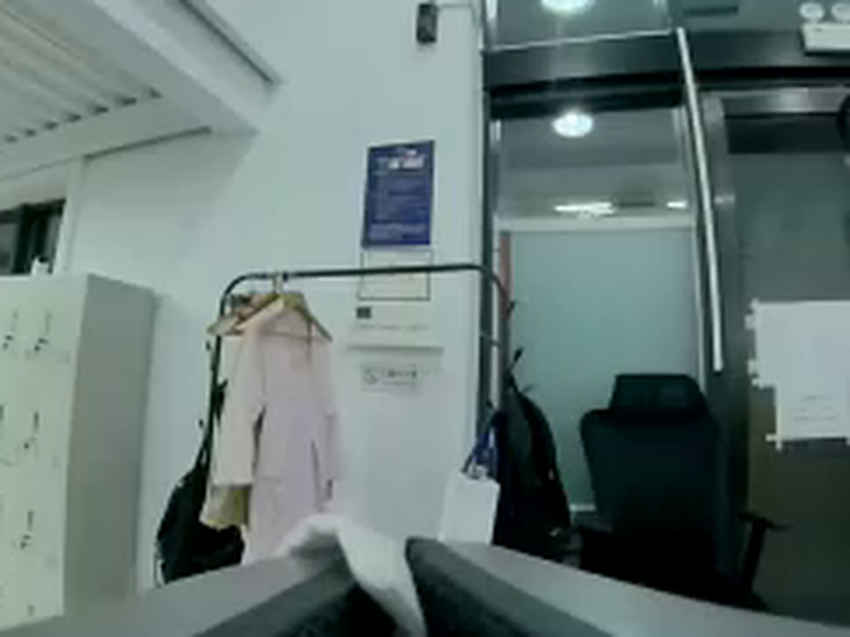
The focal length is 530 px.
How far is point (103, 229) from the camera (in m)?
2.804
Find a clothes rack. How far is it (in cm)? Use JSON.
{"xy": [376, 281], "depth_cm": 224.4}
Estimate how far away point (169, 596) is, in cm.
7.5
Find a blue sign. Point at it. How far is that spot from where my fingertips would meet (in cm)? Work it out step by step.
Where the fingertips would meet: at (435, 529), depth ≈ 11.0 cm
Blue sign: at (397, 190), depth ≈ 229.3 cm
Forward = object depth - fingertip depth = 229.3 - 11.0 = 218.3 cm
Right of the fingertips ≈ -1.8 cm
Down from the fingertips ≈ -47.6 cm
Distance = sqrt(forward^2 + right^2 + down^2) = sqrt(218.3^2 + (-1.8)^2 + (-47.6)^2) = 223.4 cm
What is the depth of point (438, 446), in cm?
203.9
